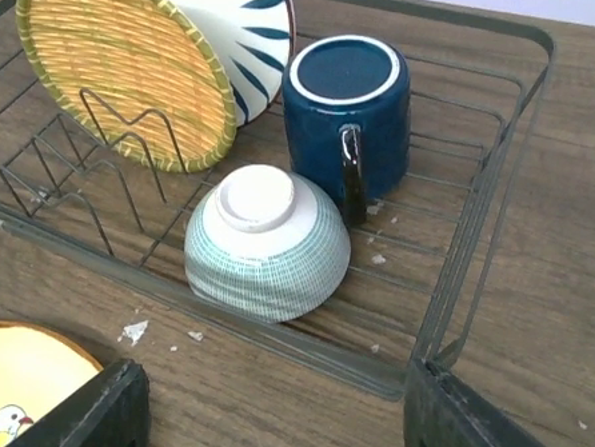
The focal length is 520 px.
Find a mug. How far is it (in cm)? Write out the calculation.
Location: (346, 84)
Edge pixels: (344, 35), (349, 224)
Size in pixels = sqrt((349 - 344)**2 + (224 - 35)**2) = 189 px
Real size ~ 12.8 cm
Depth = focal length * real size / size in pixels = 520 * 12.8 / 189 = 35.2 cm
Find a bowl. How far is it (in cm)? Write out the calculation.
Location: (266, 238)
Edge pixels: (194, 213), (343, 275)
Size in pixels = sqrt((343 - 194)**2 + (275 - 213)**2) = 161 px
Real size ~ 10.2 cm
Depth = focal length * real size / size in pixels = 520 * 10.2 / 161 = 32.9 cm
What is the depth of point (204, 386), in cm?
32.4
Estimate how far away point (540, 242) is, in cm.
36.2
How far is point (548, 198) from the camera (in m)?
0.383
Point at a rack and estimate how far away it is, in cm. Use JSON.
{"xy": [426, 218], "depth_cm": 38.4}
